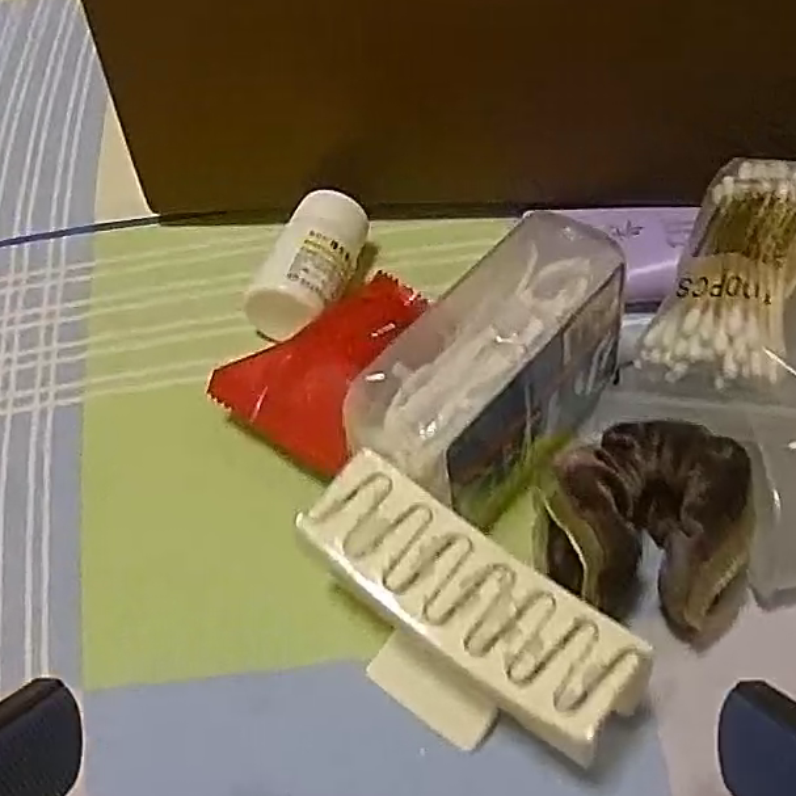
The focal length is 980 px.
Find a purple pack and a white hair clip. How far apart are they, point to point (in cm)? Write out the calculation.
Purple pack: at (651, 262), depth ~ 30.0 cm
White hair clip: at (480, 623), depth ~ 21.1 cm
Offset across the image ~ 11.6 cm
Depth offset = 30.0 - 21.1 = 8.9 cm
Distance = sqrt(offset across the image**2 + depth offset**2) = sqrt(11.6**2 + 8.9**2) = 14.6 cm
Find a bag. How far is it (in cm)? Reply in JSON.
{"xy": [756, 282], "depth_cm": 25.8}
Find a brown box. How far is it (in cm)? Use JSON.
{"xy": [592, 53], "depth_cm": 26.9}
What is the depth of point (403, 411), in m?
0.230
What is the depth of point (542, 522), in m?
0.250
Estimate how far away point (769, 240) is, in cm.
26.2
